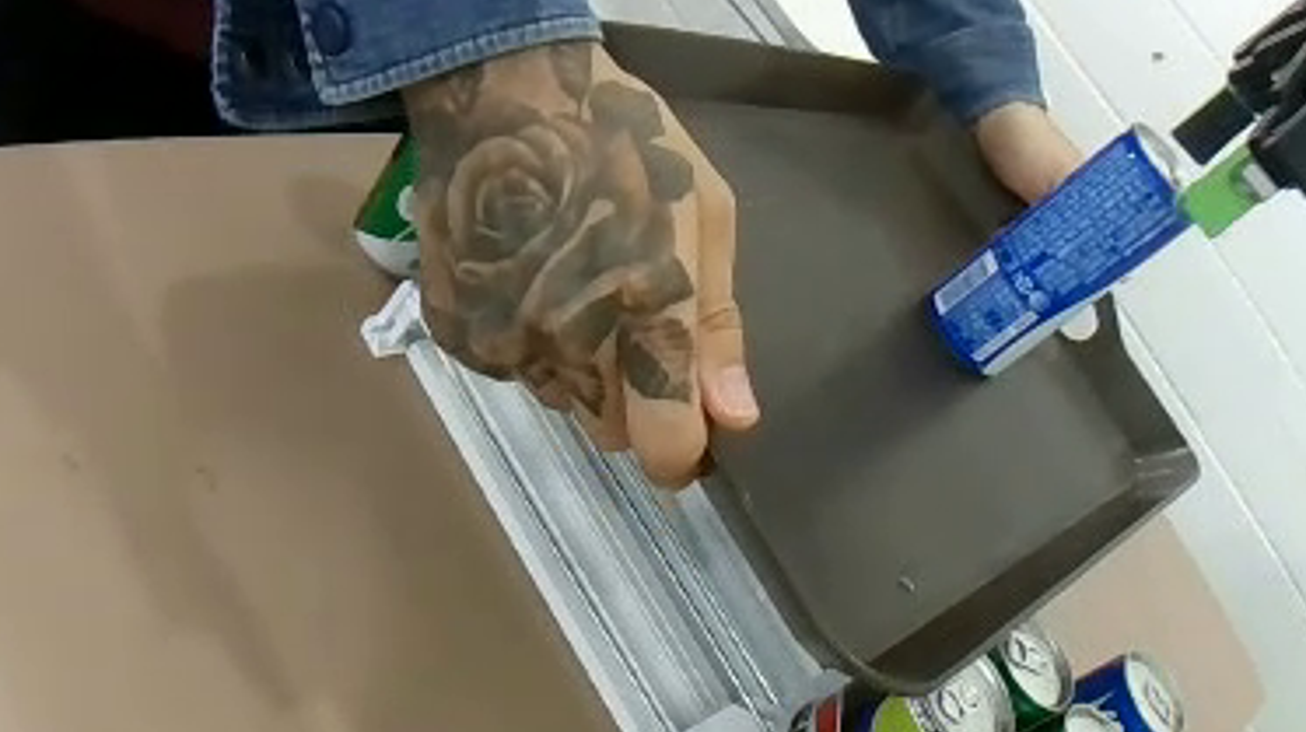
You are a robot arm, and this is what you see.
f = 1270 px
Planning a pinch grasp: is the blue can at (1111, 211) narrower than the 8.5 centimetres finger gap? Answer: Yes
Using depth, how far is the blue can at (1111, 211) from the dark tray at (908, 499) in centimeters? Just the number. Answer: 16.1
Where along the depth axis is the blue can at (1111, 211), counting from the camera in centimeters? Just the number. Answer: 51.7
